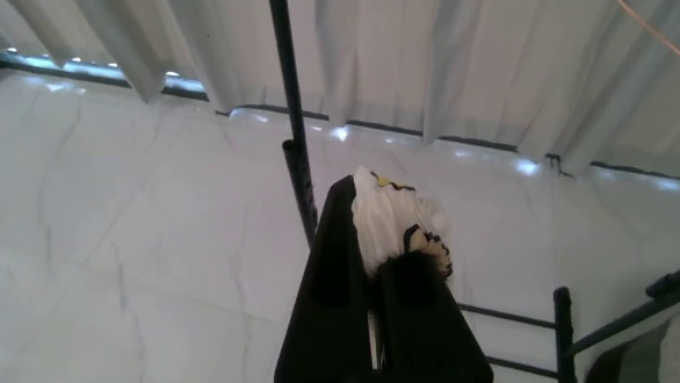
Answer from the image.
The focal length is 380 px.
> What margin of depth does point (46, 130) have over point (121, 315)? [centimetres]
53 cm
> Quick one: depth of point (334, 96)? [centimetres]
156 cm
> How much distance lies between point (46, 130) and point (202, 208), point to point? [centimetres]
99 cm
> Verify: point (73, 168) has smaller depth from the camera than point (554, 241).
no
